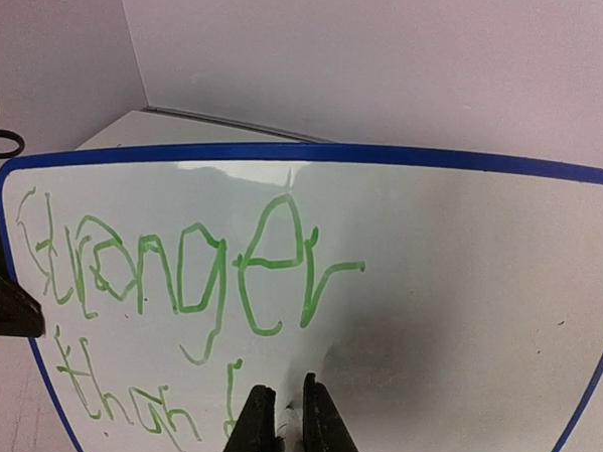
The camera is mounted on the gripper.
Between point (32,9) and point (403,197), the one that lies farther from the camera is point (32,9).
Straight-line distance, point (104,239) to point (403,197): 114 mm.
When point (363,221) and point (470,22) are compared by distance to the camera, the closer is point (363,221).
